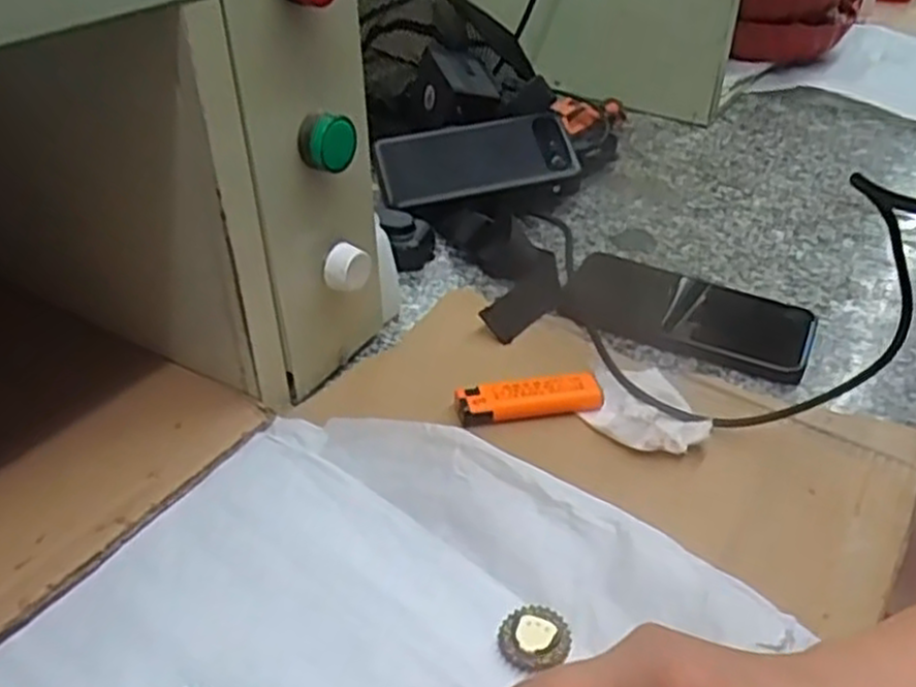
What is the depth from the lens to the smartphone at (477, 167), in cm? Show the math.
Opposite edges: (378, 178), (570, 142)
Real size across the view ≈ 15.5 cm
Apparent size = √((570 − 378)² + (178 − 142)²) = 195 px
Focal length ≈ 820 px
Depth = focal length × real size / apparent size = 820 × 15.5 / 195 = 65.2 cm
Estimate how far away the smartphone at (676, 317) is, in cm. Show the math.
Opposite edges: (566, 283), (810, 352)
Real size across the view ≈ 17.1 cm
Apparent size = √((810 − 566)² + (352 − 283)²) = 254 px
Depth = focal length × real size / apparent size = 820 × 17.1 / 254 = 55.2 cm
